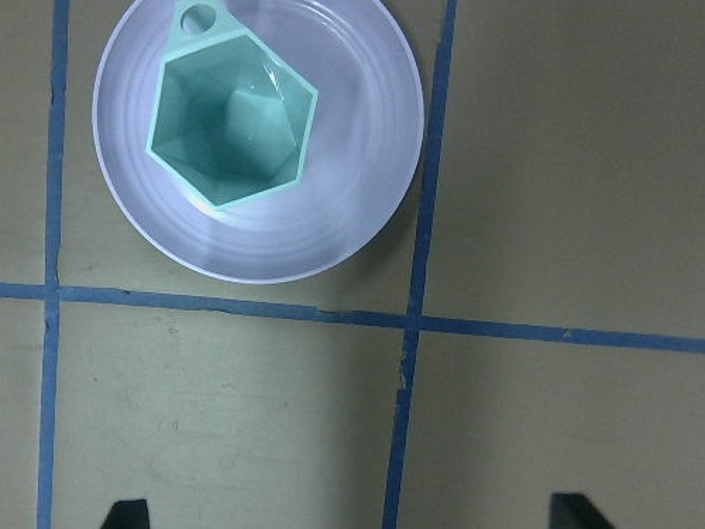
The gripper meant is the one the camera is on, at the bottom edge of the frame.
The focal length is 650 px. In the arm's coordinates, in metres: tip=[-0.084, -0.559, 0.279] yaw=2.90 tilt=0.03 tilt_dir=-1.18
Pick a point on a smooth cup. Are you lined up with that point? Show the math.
Smooth cup: at (233, 126)
Where the gripper would land: (322, 323)
Error right in the picture ≈ -0.056 m
Error up in the picture ≈ 0.130 m
Picture right, in the arm's axes = (cos(yaw), sin(yaw)) = (cos(2.90), sin(2.90)) = (-0.971, 0.239)
Picture up, in the arm's axes = (-sin(yaw), cos(yaw)) = (-0.239, -0.971)
Move = error right * picture right + error up * picture up = -0.056 * (-0.971, 0.239) + 0.130 * (-0.239, -0.971) = (0.023, -0.140) m
Goal = tip + move = (-0.084, -0.559) + (0.023, -0.140) = (-0.061, -0.699) m
Distance to move = sqrt(0.023^2 + (-0.140)^2) = 0.142 m
Lined up (within 0.02 m)? 0.142 >= 0.02, so no
